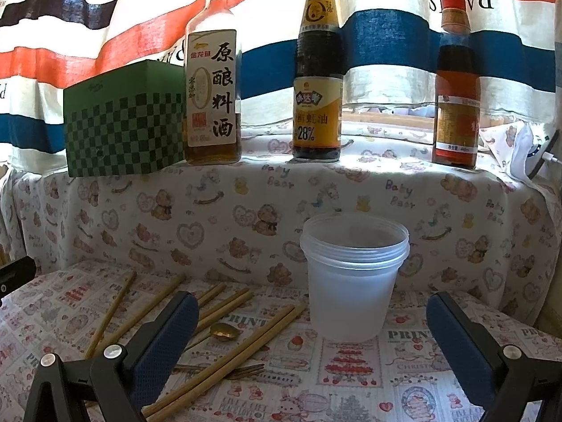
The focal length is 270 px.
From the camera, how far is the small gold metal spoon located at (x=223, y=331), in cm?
23.6 centimetres
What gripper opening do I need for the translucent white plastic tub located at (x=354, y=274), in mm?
76 millimetres
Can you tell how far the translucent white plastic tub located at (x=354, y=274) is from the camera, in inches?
8.1 inches
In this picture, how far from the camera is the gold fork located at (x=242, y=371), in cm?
19.4 centimetres
